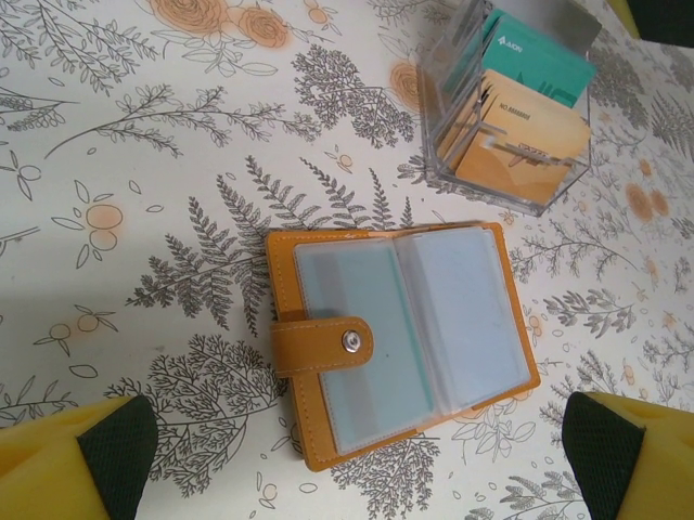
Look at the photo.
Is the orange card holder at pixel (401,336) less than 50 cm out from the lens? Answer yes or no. yes
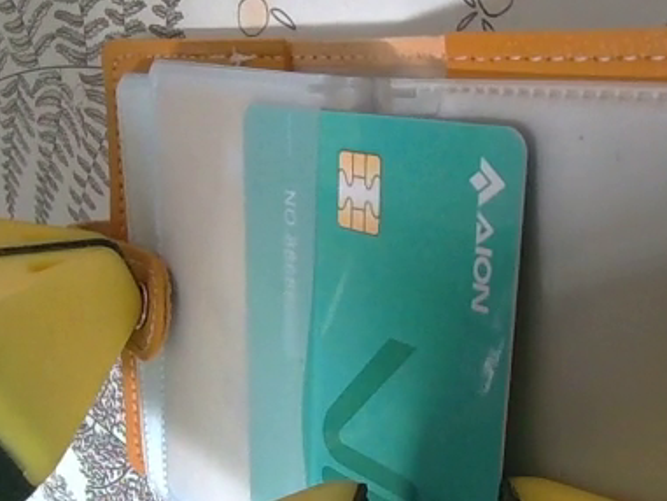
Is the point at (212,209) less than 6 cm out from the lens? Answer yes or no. no
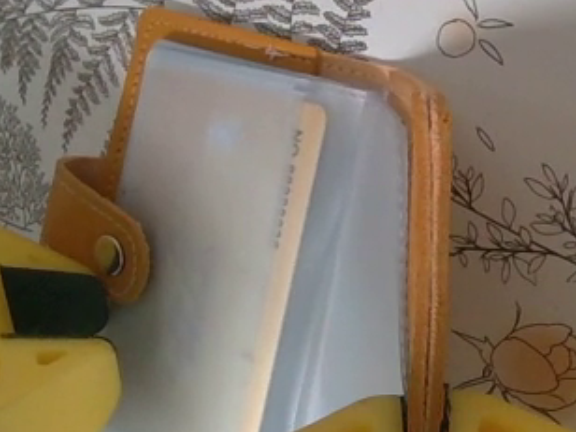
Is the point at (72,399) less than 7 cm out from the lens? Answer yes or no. no
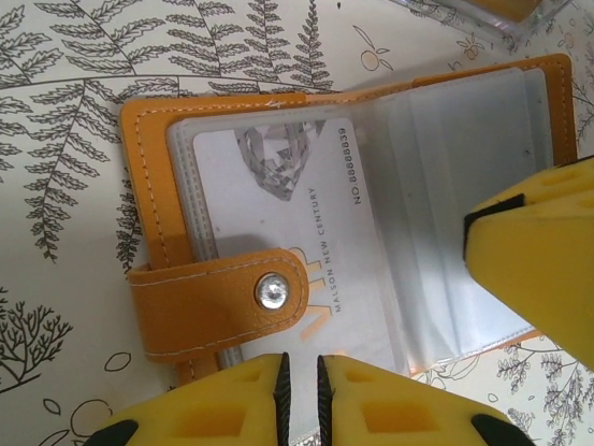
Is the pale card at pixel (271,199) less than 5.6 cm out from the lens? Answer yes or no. no
